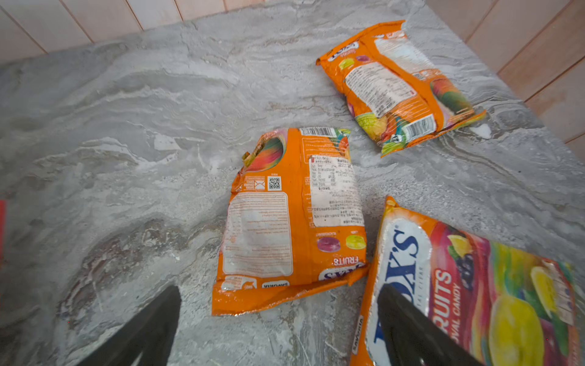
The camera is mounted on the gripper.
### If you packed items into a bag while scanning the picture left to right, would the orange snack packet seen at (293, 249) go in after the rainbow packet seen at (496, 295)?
no

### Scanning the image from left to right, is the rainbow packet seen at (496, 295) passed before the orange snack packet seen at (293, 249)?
no

